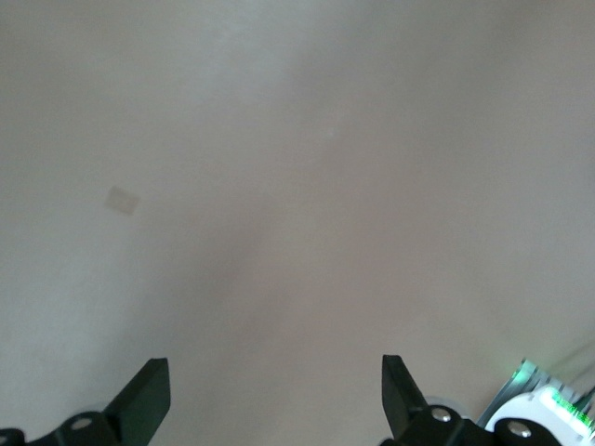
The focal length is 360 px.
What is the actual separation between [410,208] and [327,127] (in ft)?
0.503

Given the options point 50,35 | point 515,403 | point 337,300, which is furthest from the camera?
point 515,403

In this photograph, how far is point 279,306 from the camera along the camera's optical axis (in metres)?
0.459

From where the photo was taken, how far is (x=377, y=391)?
20.99 inches

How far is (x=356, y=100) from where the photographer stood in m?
0.418

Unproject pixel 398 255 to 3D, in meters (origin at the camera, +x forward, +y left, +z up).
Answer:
(0.483, -0.131, -0.038)

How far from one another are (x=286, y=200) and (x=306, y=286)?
0.380 ft

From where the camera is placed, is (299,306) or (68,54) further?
(299,306)

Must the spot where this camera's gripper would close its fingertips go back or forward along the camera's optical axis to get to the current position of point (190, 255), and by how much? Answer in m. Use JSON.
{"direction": "forward", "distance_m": 0.251}

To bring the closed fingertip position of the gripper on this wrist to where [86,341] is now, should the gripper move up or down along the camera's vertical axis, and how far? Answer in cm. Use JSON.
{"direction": "down", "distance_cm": 6.9}

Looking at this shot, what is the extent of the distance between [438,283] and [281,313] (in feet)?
0.748

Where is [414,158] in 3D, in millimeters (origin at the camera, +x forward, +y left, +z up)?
(454, -143, 87)

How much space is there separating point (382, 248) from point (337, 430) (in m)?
0.286

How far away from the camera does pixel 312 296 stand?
0.467 m

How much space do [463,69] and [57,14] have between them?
439 millimetres

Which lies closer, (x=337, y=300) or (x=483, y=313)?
(x=337, y=300)

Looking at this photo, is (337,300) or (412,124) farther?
(337,300)

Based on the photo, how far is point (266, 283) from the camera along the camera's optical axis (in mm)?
447

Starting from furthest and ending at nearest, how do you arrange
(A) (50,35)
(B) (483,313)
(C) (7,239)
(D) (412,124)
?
(B) (483,313) > (D) (412,124) > (C) (7,239) > (A) (50,35)

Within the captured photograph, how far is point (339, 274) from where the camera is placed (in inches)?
18.46

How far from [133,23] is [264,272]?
296 millimetres

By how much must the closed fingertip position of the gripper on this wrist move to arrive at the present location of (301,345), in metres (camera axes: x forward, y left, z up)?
(0.317, -0.012, -0.096)

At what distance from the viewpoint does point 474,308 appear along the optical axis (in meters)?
0.538

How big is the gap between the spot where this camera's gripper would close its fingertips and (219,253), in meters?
0.274

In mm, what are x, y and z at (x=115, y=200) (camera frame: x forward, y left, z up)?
(382, 197, 29)

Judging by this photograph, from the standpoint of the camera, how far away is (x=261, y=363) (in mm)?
474

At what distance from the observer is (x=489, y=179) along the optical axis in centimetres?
48.8
